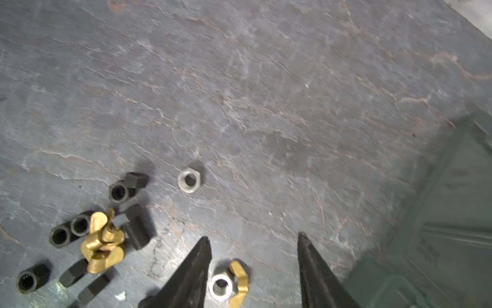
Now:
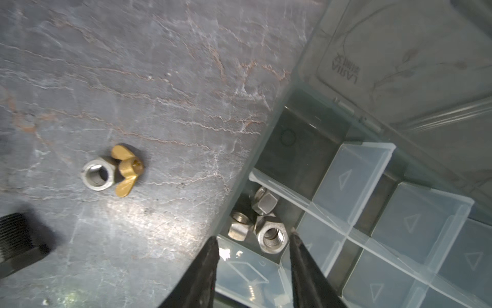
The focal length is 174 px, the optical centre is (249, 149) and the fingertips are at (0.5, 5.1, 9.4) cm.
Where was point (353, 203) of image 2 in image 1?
out of view
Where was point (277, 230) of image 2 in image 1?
out of view
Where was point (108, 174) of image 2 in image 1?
[227, 287]
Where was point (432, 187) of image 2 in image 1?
out of view
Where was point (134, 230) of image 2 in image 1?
out of view
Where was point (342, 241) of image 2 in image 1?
out of view
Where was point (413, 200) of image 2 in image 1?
out of view
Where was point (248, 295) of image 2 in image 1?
out of view
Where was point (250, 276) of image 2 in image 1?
out of view
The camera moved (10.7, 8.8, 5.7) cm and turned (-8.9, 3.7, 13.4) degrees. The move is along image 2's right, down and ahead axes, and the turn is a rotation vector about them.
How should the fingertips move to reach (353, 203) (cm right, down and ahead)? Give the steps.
Same point in image 1: out of view, so can't triangulate
Depth ≈ 12.0 cm
Right of the camera ≈ 7.2 cm
Down from the camera ≈ 3.5 cm
From the fingertips = (right, down, depth) - fingertips = (7.2, 3.5, 12.0) - (0.5, 5.1, 9.4) = (6.7, -1.6, 2.6) cm
Between the fingers? no
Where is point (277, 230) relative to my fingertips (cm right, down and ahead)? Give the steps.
Same point in image 1: out of view, so can't triangulate
Depth ≈ 15.1 cm
Right of the camera ≈ 2.4 cm
Down from the camera ≈ 6.5 cm
From the fingertips = (right, down, depth) - fingertips = (2.4, 6.5, 15.1) - (0.5, 5.1, 9.4) = (1.9, 1.4, 5.7) cm
Between the fingers? no
